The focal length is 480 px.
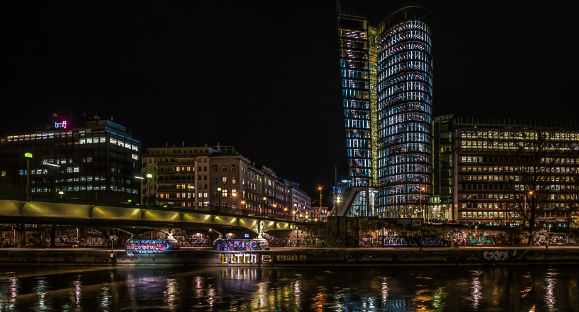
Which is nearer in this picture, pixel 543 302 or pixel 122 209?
pixel 543 302

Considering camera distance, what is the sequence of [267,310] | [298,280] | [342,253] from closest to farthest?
1. [267,310]
2. [298,280]
3. [342,253]

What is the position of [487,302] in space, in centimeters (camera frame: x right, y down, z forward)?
(1525, 1133, 3654)

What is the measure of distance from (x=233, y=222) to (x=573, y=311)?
5182 cm

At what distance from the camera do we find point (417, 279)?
167 feet

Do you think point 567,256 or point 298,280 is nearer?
point 298,280

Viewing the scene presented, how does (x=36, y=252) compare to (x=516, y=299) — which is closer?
(x=516, y=299)

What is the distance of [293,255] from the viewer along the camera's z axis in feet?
221

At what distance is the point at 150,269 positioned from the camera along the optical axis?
63715mm

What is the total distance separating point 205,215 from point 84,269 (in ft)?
56.4

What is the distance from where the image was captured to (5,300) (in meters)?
38.9

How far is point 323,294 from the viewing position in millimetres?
40598

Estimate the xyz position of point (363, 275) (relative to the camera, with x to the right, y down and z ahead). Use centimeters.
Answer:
(854, 1383, 5481)

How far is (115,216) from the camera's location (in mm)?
51744

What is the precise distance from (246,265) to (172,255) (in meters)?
10.8

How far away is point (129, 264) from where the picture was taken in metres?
68.4

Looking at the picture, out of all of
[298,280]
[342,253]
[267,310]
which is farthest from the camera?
[342,253]

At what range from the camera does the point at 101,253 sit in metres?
69.9

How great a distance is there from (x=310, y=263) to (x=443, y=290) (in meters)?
26.7

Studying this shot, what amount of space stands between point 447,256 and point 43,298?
163 ft

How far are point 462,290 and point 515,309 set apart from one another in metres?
8.82

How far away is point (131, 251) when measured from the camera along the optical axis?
229 ft

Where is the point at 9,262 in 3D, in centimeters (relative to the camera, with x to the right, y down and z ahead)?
(-4257, 1614, 7299)
